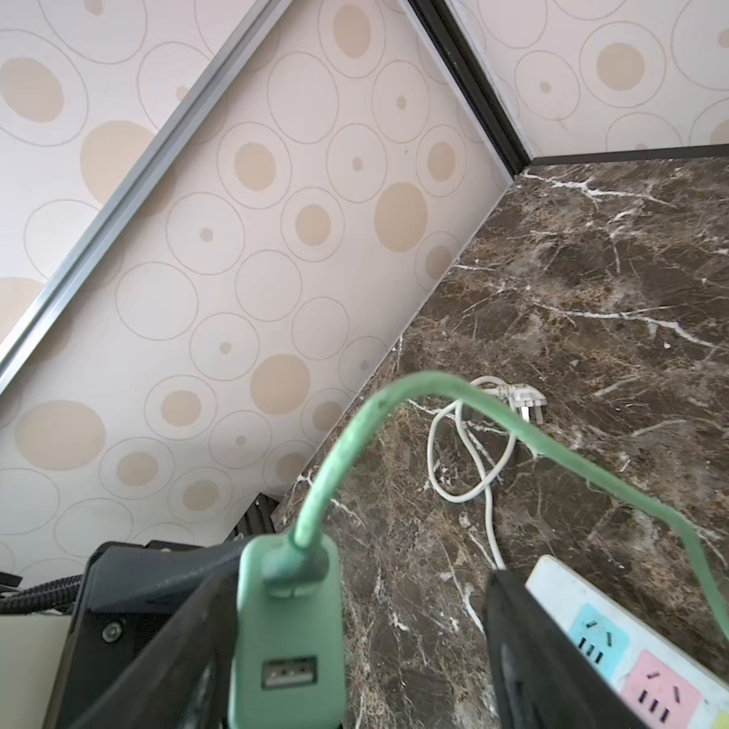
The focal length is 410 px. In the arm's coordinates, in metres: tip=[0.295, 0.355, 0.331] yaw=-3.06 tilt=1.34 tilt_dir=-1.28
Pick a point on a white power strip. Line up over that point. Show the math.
White power strip: at (668, 689)
Spot straight below the gripper: (363, 595)
Offset right in the image: about 0.004 m
Offset up in the image: about 0.020 m, ignoring height (the point only appears below the landing spot because of the viewpoint)
Image right, in the arm's axes = (cos(yaw), sin(yaw)) = (cos(-3.06), sin(-3.06)) = (-0.997, -0.082)
Image up, in the arm's axes = (-sin(yaw), cos(yaw)) = (0.082, -0.997)
Move = offset right * image right + offset up * image up = 0.004 * (-0.997, -0.082) + 0.020 * (0.082, -0.997) = (-0.002, -0.020) m
New position = tip + move = (0.295, 0.355) + (-0.002, -0.020) = (0.293, 0.335) m
Distance to move = sqrt((-0.002)^2 + (-0.020)^2) = 0.02010 m
Lined up to begin with (within 0.02 m)? 0.02010 >= 0.02, so no
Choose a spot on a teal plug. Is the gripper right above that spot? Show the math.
Teal plug: at (287, 689)
Spot straight below the gripper: (363, 595)
Offset right in the image: about -0.015 m
Offset up in the image: about -0.016 m
Image right, in the arm's axes = (cos(yaw), sin(yaw)) = (cos(-3.06), sin(-3.06)) = (-0.997, -0.082)
Image up, in the arm's axes = (-sin(yaw), cos(yaw)) = (0.082, -0.997)
Move = offset right * image right + offset up * image up = -0.015 * (-0.997, -0.082) + (-0.016) * (0.082, -0.997) = (0.014, 0.017) m
New position = tip + move = (0.295, 0.355) + (0.014, 0.017) = (0.309, 0.372) m
Distance to move = sqrt(0.014^2 + 0.017^2) = 0.022 m
Lined up (within 0.02 m)? 0.022 >= 0.02, so no
